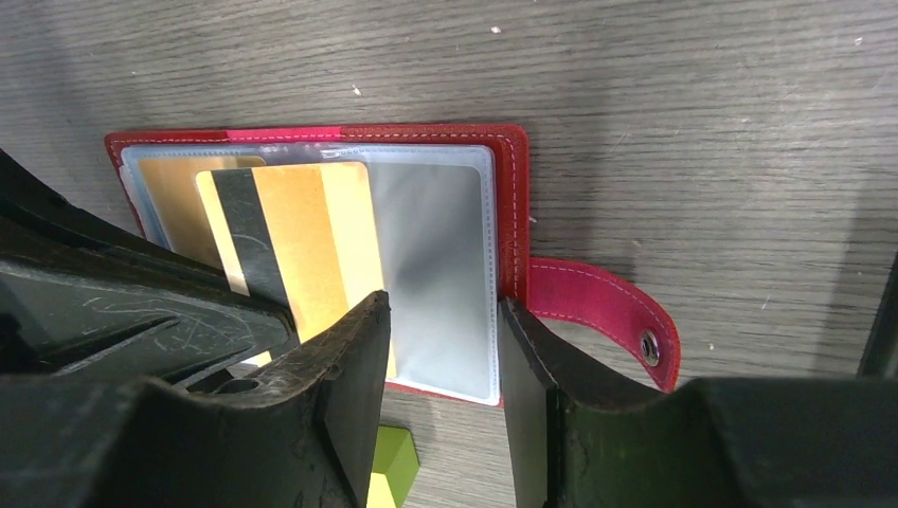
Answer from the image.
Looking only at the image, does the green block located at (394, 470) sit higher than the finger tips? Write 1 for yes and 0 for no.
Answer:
0
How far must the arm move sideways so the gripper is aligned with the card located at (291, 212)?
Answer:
left: 2.0 in
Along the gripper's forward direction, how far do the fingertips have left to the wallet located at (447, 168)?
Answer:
0.8 in
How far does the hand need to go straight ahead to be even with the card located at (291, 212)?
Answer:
1.0 in
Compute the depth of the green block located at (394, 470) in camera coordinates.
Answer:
7.3 in
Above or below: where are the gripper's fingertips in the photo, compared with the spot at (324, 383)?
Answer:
above
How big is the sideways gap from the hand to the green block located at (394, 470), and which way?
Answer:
left: 0.8 in
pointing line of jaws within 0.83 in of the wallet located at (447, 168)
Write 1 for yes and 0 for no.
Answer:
0
